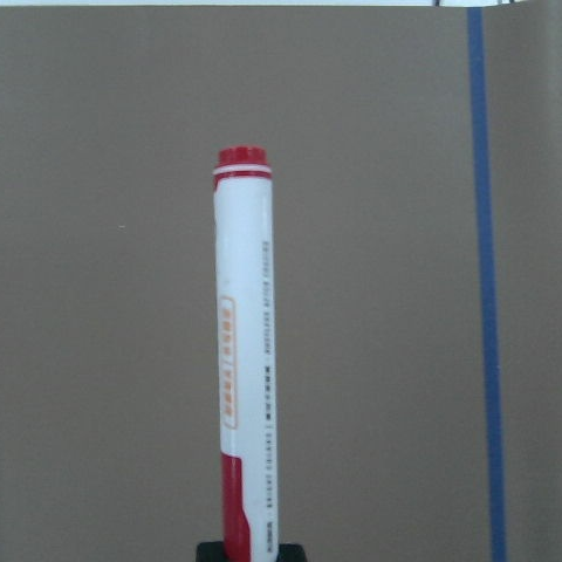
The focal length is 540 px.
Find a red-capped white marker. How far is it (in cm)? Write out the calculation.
Location: (242, 193)
Opposite edges: (219, 355), (274, 353)
Size in the image = √((274 − 219)² + (355 − 353)²) = 55 px
Real size ≈ 1.3 cm
Depth = focal length × real size ÷ size in the image = 540 × 1.3 ÷ 55 = 12.8 cm
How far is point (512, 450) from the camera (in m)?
0.36
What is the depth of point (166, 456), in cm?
36.6
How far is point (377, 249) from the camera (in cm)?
36.8
